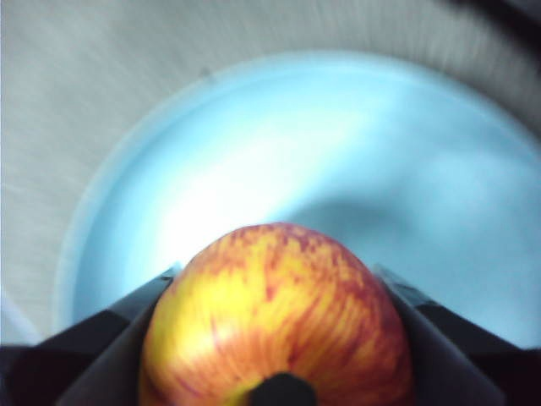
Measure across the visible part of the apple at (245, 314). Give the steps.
Physical size ≈ 5.8 cm
Opposite edges: (153, 314), (397, 314)
Apparent size = 397 − 153 = 244 px
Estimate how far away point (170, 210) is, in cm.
17.4
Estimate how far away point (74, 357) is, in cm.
7.2
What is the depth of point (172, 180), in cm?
17.5
